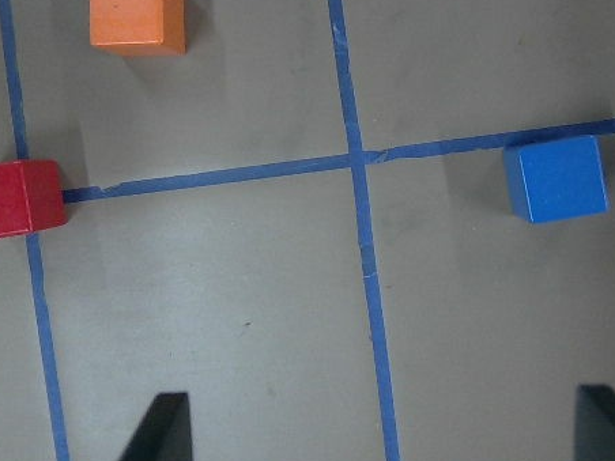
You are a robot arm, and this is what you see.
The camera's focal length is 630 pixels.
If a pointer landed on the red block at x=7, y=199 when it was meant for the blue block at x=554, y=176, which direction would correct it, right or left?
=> Right.
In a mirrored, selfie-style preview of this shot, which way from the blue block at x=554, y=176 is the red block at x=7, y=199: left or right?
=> Right.
